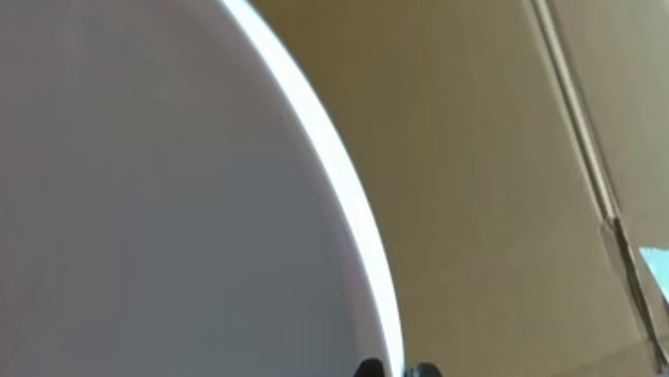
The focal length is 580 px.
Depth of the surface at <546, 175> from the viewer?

About 66.7 cm

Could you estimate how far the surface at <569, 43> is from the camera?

About 63.5 cm

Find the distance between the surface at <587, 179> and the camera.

About 66.2 cm

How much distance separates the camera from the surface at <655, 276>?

About 67.4 cm

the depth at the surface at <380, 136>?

About 68.5 cm

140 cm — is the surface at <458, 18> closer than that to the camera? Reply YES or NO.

YES

